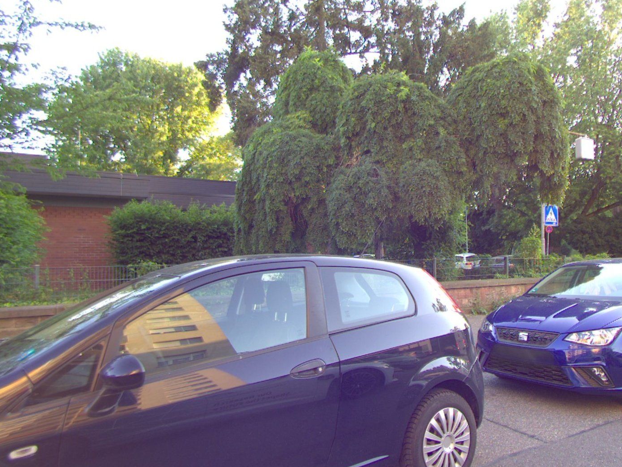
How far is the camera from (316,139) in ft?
33.5

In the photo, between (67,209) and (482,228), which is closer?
(67,209)

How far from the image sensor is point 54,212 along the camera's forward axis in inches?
607

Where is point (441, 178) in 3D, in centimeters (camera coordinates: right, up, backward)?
(265, 107, -881)

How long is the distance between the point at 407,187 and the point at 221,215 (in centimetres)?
788

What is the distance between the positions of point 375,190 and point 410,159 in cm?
102

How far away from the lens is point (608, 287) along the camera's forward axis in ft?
18.9

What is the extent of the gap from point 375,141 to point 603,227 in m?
26.8

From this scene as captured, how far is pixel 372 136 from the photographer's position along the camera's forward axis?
9596 millimetres

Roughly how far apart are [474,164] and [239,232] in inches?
233

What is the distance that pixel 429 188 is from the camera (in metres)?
8.74

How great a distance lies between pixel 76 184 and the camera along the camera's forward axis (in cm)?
1497

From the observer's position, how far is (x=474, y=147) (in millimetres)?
9437

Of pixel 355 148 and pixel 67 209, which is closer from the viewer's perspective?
pixel 355 148

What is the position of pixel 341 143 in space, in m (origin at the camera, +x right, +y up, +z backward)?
(0.71, 1.97, -10.06)

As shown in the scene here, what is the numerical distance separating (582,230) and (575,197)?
5.65 metres

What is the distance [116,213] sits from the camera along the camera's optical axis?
539 inches

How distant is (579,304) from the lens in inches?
172

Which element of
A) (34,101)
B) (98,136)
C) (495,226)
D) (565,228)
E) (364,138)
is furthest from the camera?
(98,136)

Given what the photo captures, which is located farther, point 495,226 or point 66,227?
point 495,226

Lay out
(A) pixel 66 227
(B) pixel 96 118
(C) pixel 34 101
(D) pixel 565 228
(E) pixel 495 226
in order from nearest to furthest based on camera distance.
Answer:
(C) pixel 34 101
(B) pixel 96 118
(A) pixel 66 227
(D) pixel 565 228
(E) pixel 495 226

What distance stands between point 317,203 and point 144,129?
147ft

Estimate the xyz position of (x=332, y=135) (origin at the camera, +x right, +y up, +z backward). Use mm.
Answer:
(533, 2305, -10856)
